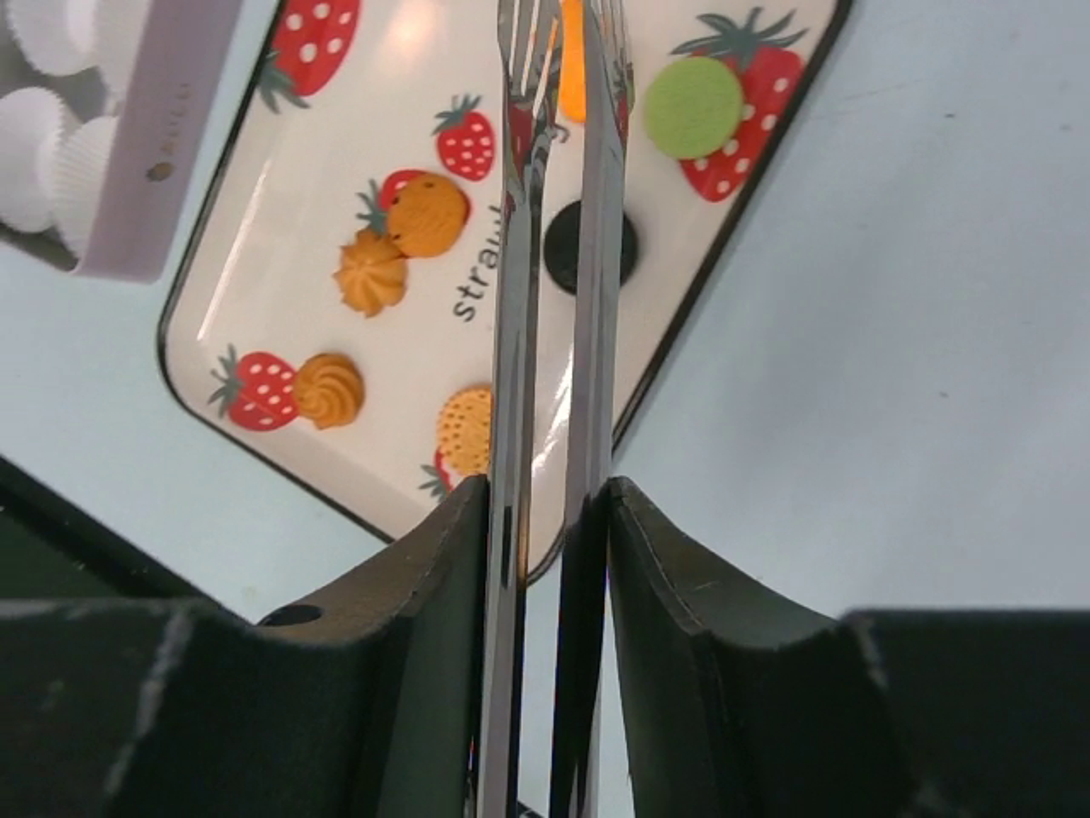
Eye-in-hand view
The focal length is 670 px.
<question>If a strip of tape covers one side edge of the picture far enough to hide the orange swirl cookie seen at 331,392 but not the black cookie seen at 562,234, which edge is it on: left or right?
A: left B: right</question>
<answer>A</answer>
<question>If I exchange the positions of the orange swirl cookie seen at 331,392 and the black cookie seen at 562,234, which way does the orange swirl cookie seen at 331,392 travel in this photo, right or left?
A: left B: right</question>
<answer>B</answer>
